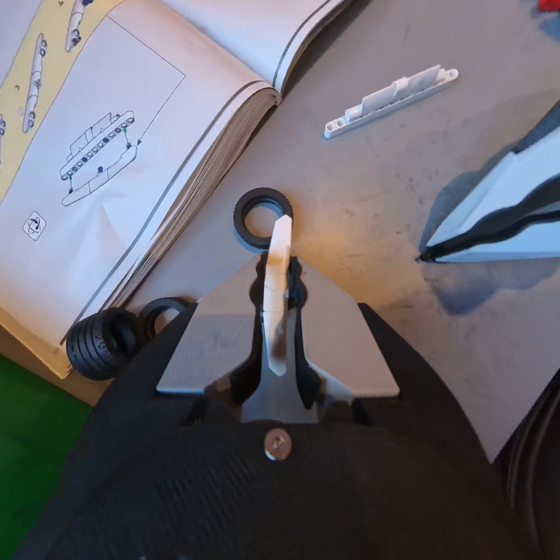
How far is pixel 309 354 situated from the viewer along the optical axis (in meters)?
0.074

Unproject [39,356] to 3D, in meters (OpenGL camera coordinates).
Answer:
(-0.182, -0.058, -0.178)

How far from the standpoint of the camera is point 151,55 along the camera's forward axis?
5.82 inches

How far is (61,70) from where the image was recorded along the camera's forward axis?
153 mm

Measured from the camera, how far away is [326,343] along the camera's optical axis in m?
0.078

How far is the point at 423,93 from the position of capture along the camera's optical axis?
0.568 feet

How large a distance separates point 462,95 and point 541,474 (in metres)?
0.326

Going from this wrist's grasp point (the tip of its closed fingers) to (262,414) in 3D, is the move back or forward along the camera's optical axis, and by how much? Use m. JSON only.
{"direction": "forward", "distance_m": 0.021}

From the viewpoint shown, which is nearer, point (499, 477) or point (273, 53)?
point (273, 53)

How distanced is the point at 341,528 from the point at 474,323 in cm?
18.4

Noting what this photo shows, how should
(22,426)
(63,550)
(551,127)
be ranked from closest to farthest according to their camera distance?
(63,550) → (551,127) → (22,426)

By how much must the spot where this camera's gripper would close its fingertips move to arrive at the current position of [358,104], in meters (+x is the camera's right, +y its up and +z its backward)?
(0.060, 0.120, -0.028)

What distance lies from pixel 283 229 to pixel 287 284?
0.036 meters

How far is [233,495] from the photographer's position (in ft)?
0.141

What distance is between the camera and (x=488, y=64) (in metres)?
0.178

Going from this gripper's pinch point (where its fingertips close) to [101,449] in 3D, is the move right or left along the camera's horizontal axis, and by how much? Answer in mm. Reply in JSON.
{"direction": "left", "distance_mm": 39}

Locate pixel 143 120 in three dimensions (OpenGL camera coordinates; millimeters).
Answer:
(-87, 101, -150)

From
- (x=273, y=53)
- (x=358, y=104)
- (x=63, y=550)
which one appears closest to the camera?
(x=63, y=550)

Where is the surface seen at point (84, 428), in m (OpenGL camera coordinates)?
(-0.047, -0.035, -0.056)

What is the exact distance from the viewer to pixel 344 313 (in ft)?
0.294

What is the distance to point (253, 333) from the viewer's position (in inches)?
3.20

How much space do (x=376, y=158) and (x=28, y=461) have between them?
279 mm

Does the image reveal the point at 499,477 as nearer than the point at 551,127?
No

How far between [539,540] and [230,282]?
1.156 feet

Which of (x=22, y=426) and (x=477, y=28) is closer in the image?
(x=22, y=426)

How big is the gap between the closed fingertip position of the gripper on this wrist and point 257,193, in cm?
5.1

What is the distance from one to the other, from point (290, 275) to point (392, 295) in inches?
3.19
